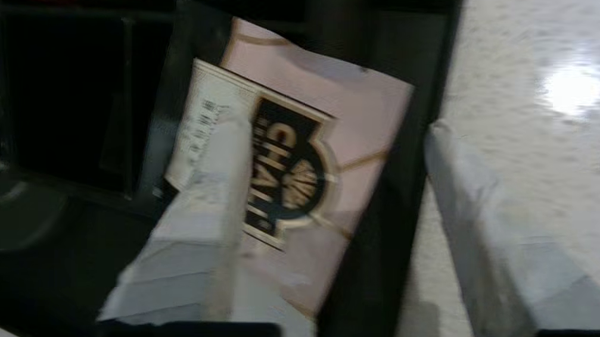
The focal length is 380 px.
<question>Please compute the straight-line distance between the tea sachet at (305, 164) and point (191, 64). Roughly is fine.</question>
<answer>0.06 meters</answer>
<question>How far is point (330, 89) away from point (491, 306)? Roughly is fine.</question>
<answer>0.08 meters</answer>
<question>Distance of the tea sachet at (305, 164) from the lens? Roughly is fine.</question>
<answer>0.13 meters</answer>
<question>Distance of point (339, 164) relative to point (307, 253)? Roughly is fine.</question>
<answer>0.03 meters</answer>
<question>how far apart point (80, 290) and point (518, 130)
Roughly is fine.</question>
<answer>0.27 meters</answer>
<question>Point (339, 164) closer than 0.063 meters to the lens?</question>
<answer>no</answer>
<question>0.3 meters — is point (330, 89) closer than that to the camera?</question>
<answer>yes</answer>
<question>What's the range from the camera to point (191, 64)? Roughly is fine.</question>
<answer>0.15 meters</answer>
